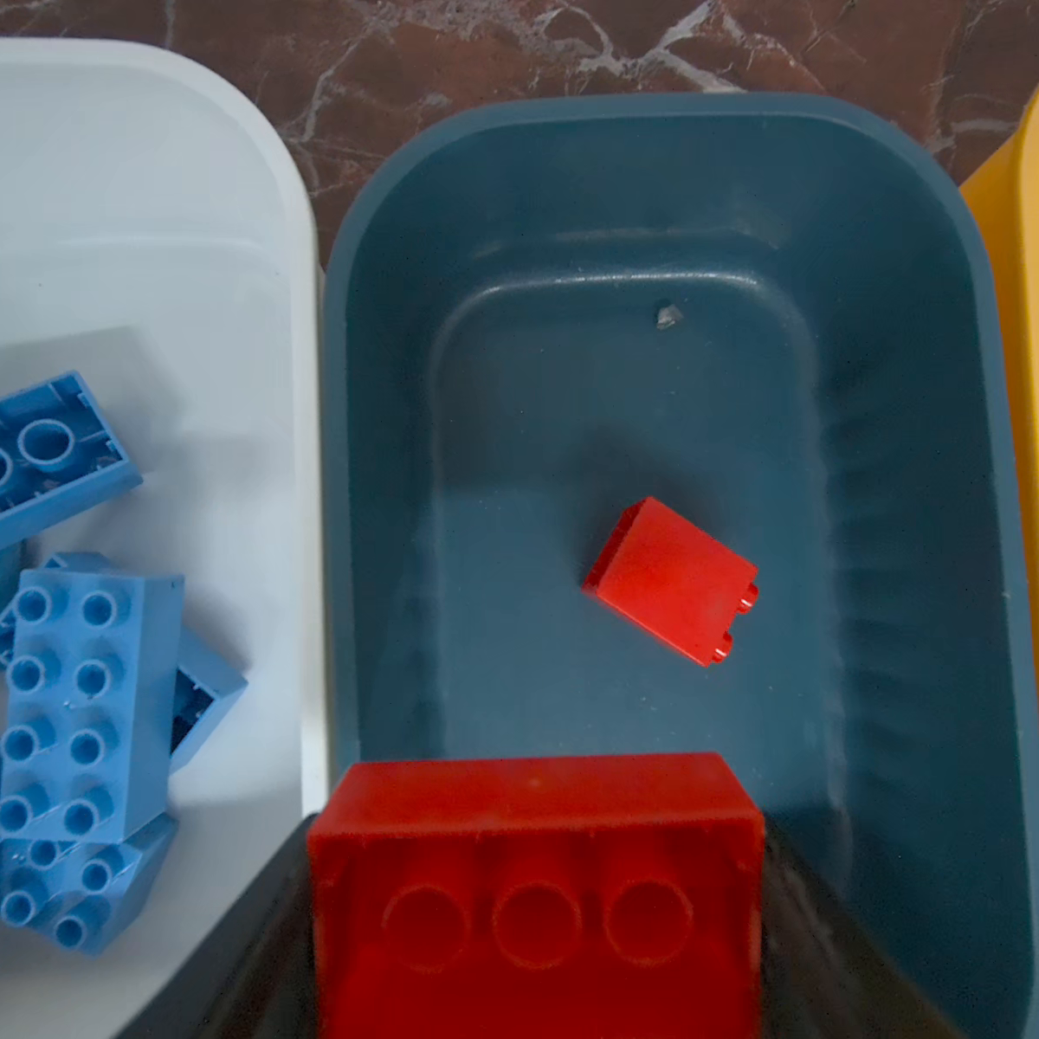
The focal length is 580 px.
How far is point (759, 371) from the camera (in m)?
0.204
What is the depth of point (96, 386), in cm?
19.4
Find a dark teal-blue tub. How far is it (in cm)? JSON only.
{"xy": [672, 297], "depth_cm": 20.3}
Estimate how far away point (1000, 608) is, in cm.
14.1
